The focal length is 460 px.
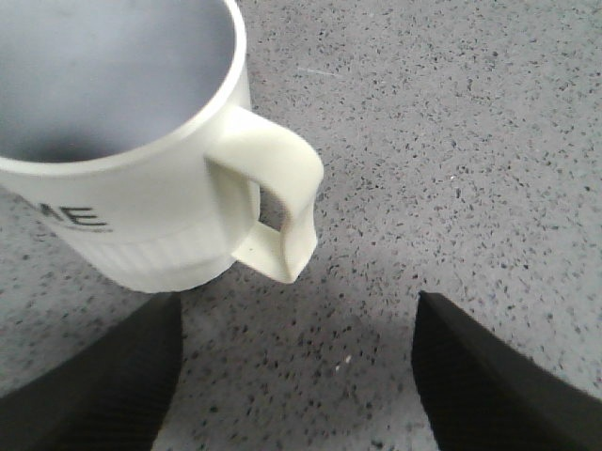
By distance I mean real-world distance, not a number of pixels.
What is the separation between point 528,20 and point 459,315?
22.8 centimetres

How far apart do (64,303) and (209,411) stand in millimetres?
74

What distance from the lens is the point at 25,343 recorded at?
181 mm

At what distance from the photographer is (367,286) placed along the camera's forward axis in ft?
0.625

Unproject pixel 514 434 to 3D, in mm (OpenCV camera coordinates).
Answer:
(32, 32, 68)

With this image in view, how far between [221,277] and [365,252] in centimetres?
6.2

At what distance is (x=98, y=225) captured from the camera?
0.411ft

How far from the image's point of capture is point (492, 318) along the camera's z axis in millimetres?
184

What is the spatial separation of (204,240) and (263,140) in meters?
0.050

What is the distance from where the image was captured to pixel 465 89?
0.239m

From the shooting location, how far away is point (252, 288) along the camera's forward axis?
19.1 centimetres

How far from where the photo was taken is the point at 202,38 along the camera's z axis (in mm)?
148

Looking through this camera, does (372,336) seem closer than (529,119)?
Yes

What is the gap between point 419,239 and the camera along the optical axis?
0.657ft

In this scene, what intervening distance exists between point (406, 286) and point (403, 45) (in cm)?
13.7

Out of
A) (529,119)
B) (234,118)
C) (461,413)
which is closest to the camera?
(461,413)

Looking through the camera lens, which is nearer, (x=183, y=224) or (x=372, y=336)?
(x=183, y=224)

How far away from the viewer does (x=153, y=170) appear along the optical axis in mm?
110

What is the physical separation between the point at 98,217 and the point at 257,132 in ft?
0.154

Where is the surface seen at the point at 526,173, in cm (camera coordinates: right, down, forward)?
(10.5, -1.9, 21.6)

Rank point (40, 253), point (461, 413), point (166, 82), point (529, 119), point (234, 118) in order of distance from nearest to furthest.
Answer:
point (461, 413), point (234, 118), point (166, 82), point (40, 253), point (529, 119)

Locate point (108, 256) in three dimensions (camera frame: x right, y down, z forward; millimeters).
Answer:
(-60, 13, 149)

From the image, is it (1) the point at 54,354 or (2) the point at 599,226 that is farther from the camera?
(2) the point at 599,226
